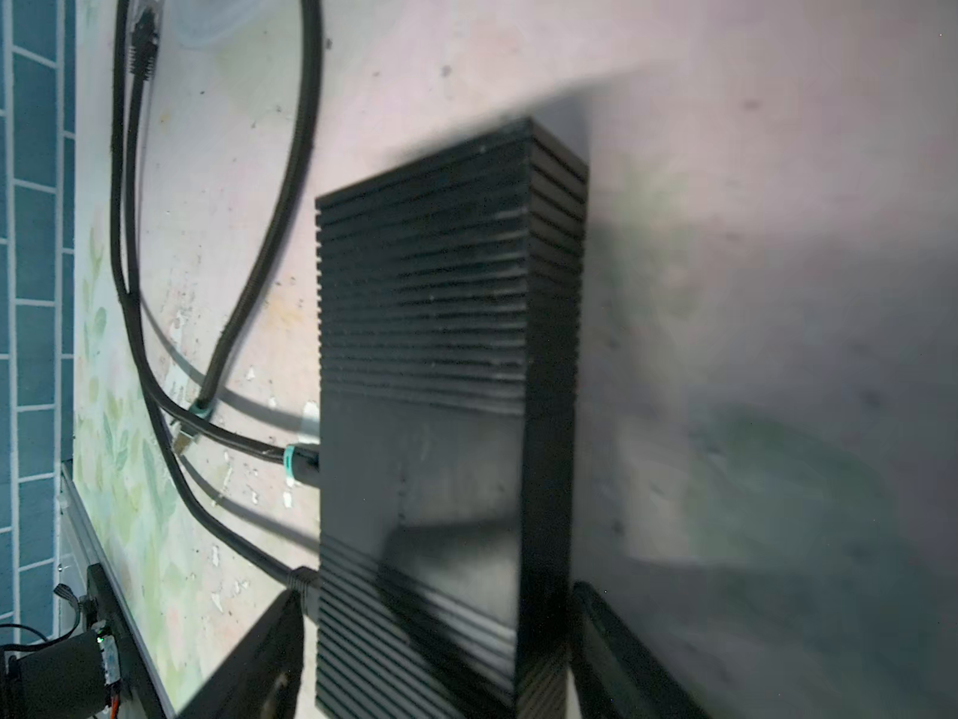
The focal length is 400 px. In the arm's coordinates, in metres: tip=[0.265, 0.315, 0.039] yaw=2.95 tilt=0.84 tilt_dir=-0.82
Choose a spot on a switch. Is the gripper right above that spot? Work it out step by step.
Switch: at (436, 312)
Where the gripper would land: (425, 608)
Gap right in the picture ≈ 0.006 m
Gap up in the picture ≈ 0.063 m
Picture right, in the arm's axes = (cos(yaw), sin(yaw)) = (cos(2.95), sin(2.95)) = (-0.982, 0.190)
Picture up, in the arm's axes = (-sin(yaw), cos(yaw)) = (-0.190, -0.982)
Move = gap right × picture right + gap up × picture up = 0.006 × (-0.982, 0.190) + 0.063 × (-0.190, -0.982) = (-0.018, -0.061) m
Goal = tip + move = (0.265, 0.315) + (-0.018, -0.061) = (0.247, 0.254) m
Distance to move = √((-0.018)² + (-0.061)²) = 0.064 m
Lined up (within 0.02 m)? 0.064 ≥ 0.02, so no
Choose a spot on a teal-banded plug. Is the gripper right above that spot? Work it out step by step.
Teal-banded plug: at (300, 463)
Where the gripper would land: (425, 608)
Gap right in the picture ≈ -0.072 m
Gap up in the picture ≈ 0.019 m
Picture right, in the arm's axes = (cos(yaw), sin(yaw)) = (cos(2.95), sin(2.95)) = (-0.982, 0.190)
Picture up, in the arm's axes = (-sin(yaw), cos(yaw)) = (-0.190, -0.982)
Move = gap right × picture right + gap up × picture up = -0.072 × (-0.982, 0.190) + 0.019 × (-0.190, -0.982) = (0.067, -0.032) m
Goal = tip + move = (0.265, 0.315) + (0.067, -0.032) = (0.332, 0.283) m
Distance to move = √(0.067² + (-0.032)²) = 0.074 m
Lined up (within 0.02 m)? 0.074 ≥ 0.02, so no
